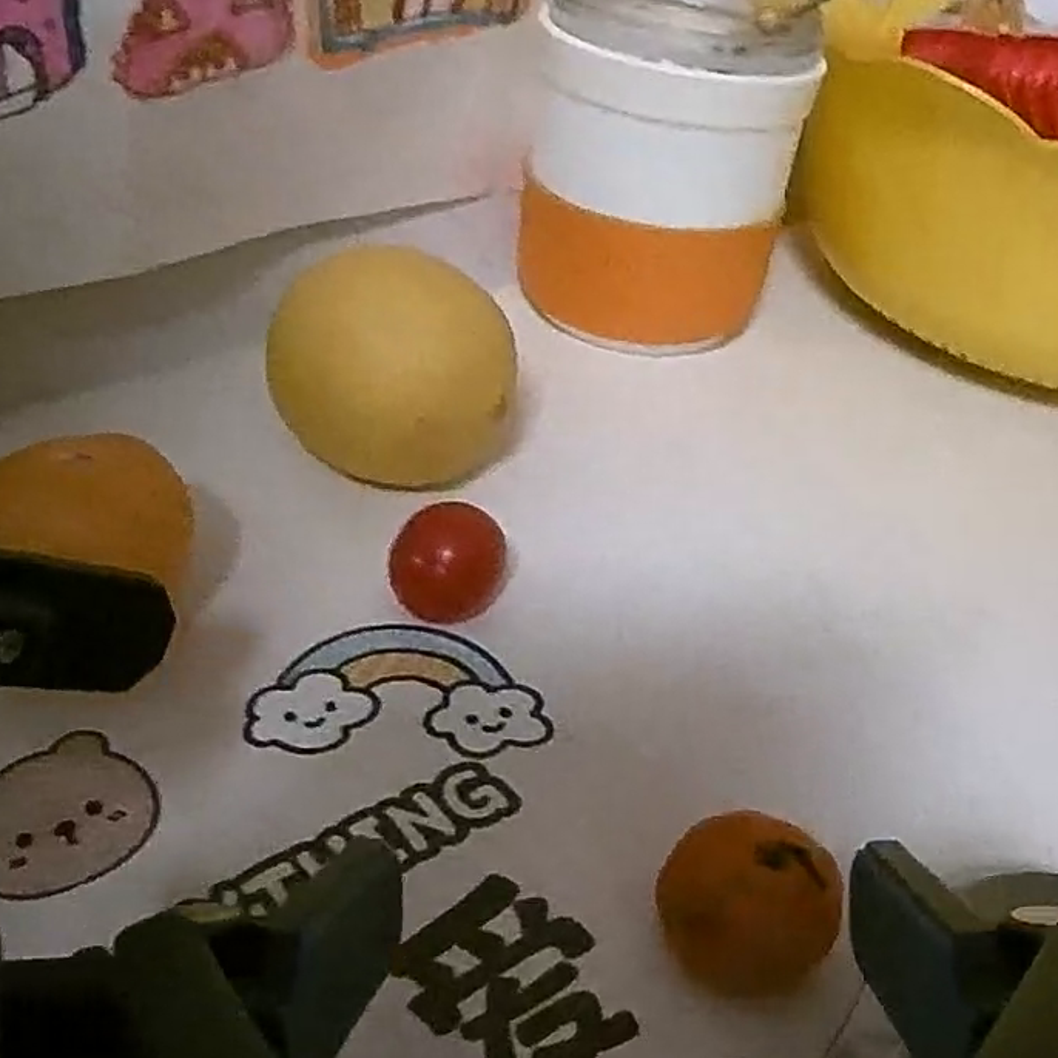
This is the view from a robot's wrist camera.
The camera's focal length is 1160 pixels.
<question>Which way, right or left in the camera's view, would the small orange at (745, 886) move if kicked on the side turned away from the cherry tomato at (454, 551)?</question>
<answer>Left</answer>
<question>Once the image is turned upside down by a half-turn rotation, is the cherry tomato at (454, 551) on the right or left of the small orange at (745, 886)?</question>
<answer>Right</answer>
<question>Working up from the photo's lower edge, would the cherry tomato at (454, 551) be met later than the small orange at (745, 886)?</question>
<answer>Yes</answer>
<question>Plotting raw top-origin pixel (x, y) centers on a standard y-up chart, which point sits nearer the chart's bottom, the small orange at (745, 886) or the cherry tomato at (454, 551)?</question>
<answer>The cherry tomato</answer>
